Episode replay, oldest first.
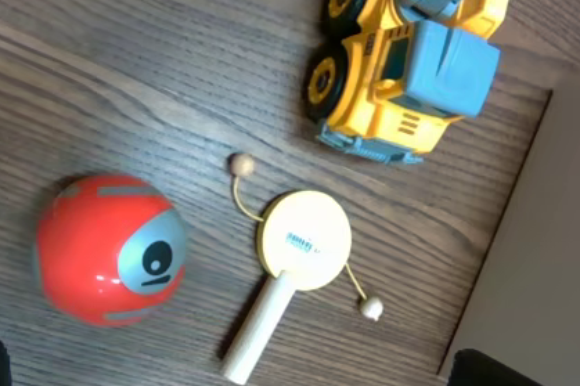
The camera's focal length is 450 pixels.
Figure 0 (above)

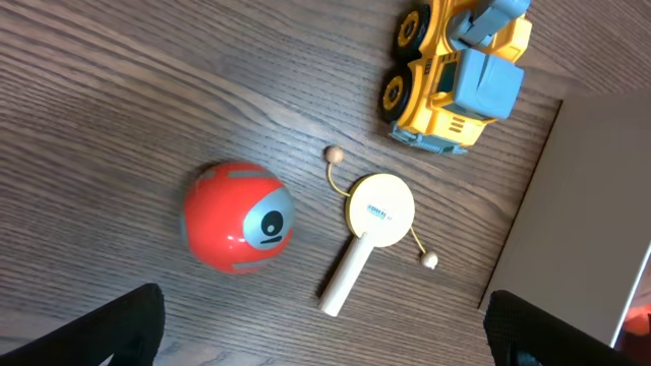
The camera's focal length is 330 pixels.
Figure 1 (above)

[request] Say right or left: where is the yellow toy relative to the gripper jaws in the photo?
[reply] Right
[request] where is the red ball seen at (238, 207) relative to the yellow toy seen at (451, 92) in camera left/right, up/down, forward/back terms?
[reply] 0.11m left, 0.06m down, 0.02m back
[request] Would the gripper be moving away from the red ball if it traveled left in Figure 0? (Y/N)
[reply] N
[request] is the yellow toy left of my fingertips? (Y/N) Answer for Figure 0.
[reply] N
